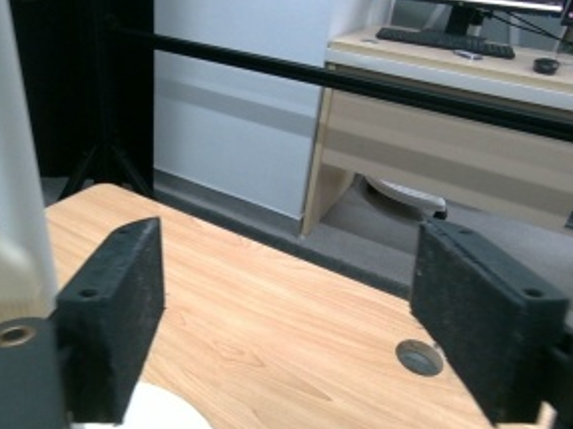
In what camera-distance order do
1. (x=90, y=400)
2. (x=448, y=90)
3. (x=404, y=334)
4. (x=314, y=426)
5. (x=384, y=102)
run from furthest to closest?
1. (x=384, y=102)
2. (x=448, y=90)
3. (x=404, y=334)
4. (x=314, y=426)
5. (x=90, y=400)

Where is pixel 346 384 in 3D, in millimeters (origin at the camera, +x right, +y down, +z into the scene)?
(58, 166, 428)

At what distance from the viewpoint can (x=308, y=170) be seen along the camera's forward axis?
161.4 cm

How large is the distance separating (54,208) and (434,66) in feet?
3.523

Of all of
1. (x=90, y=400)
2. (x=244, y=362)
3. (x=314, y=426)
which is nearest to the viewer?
(x=90, y=400)

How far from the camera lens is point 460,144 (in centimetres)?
136.0

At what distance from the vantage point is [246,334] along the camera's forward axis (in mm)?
468

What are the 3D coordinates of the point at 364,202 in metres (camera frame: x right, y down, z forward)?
(0.354, -0.055, 2.035)

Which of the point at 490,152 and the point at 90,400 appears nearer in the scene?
the point at 90,400

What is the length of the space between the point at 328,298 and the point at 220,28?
4.144 ft

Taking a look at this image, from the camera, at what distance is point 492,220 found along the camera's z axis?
6.686ft

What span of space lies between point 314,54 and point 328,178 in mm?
516

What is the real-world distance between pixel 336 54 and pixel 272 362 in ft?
3.735

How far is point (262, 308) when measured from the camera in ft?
1.660

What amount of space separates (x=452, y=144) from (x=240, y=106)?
74.8 cm

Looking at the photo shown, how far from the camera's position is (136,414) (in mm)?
356

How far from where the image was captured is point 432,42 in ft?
4.771

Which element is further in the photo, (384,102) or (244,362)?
(384,102)

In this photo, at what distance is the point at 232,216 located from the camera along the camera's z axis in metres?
1.792

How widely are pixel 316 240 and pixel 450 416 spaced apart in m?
1.301

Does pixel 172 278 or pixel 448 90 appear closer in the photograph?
pixel 172 278

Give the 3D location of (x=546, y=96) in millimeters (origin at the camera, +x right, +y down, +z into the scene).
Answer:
(658, -300, 1156)

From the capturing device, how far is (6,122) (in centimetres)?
14.5
